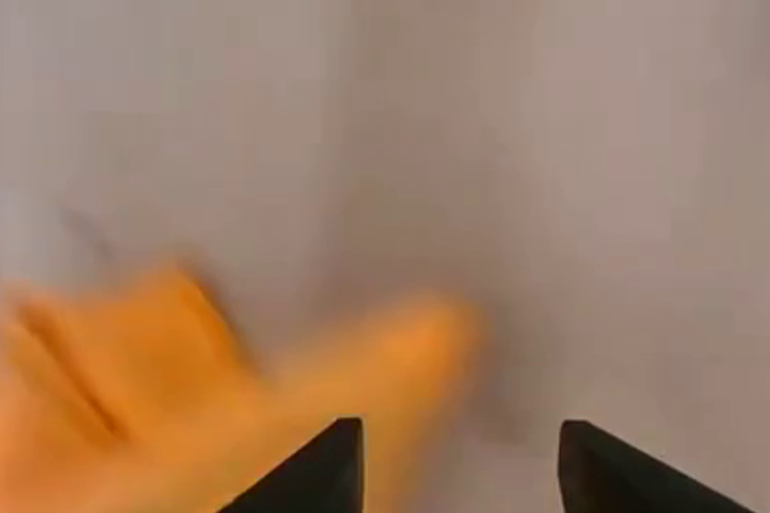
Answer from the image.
### Find the left/right offset of the orange cloth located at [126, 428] relative to the tips of the gripper. No need to be exact. Tell me briefly.
Best guess: 8 cm to the left.

### Would a 2 cm advance of the TCP along its approach vector fall short of the orange cloth? True or false?
true

